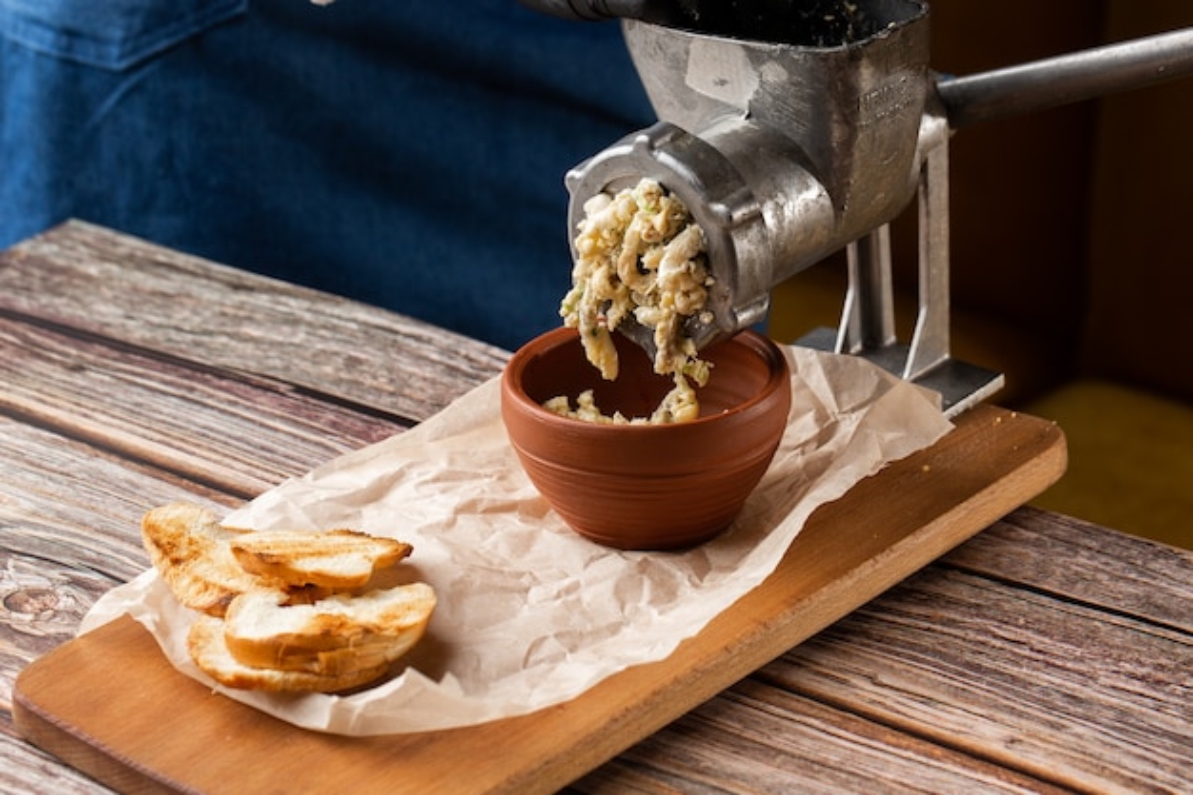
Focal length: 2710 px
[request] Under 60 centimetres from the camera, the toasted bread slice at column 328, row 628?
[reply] no
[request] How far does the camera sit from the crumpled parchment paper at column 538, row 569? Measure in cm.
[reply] Looks like 108.9 centimetres.
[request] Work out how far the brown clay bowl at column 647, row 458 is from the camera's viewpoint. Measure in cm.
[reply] Estimated at 107.3 centimetres.
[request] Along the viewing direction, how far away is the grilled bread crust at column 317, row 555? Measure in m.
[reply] The camera is 1.034 metres from the grilled bread crust at column 317, row 555.
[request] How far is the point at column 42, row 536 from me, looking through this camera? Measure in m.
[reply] 1.130 metres or so.
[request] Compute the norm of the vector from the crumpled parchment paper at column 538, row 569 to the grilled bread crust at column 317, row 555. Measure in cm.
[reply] roughly 10.0 centimetres
